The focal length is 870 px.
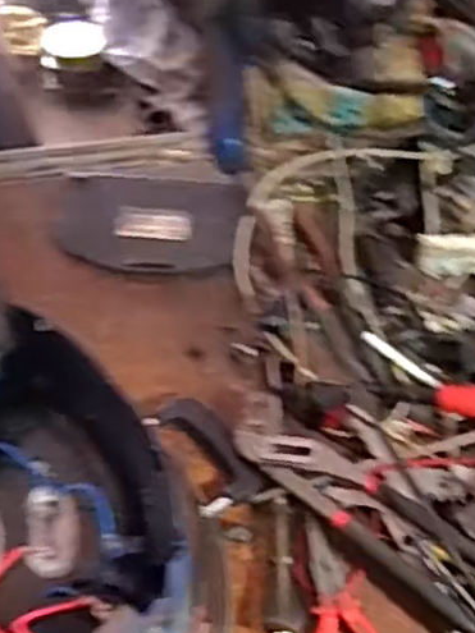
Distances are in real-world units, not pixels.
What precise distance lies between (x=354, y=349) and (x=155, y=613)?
0.344m

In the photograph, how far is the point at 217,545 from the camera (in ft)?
2.121

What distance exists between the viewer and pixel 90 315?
75.5cm

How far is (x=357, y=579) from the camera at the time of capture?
2.109 feet

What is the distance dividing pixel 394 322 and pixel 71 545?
376 millimetres

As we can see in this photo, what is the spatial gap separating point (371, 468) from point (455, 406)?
0.294ft

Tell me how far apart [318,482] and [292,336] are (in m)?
0.133

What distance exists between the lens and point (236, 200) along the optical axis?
801 mm

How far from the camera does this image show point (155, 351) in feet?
2.441

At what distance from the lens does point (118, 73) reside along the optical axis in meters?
1.965

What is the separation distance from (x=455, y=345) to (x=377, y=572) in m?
0.194

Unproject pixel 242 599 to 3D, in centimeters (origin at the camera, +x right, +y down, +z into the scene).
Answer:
(0.4, 21.2, 63.5)

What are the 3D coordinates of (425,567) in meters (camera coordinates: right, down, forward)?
(0.138, 0.184, 0.614)

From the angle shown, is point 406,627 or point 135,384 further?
point 135,384

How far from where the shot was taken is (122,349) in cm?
74.4

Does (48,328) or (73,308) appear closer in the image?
(48,328)

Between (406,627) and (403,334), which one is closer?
(406,627)

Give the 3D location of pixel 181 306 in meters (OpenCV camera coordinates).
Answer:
(-0.046, -0.006, 0.764)

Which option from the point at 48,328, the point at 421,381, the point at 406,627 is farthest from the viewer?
the point at 421,381

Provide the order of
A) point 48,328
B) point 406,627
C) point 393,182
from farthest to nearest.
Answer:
point 393,182
point 406,627
point 48,328

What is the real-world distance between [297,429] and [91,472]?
228 millimetres

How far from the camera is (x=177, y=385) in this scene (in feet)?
2.402

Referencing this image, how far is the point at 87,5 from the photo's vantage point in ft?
7.099
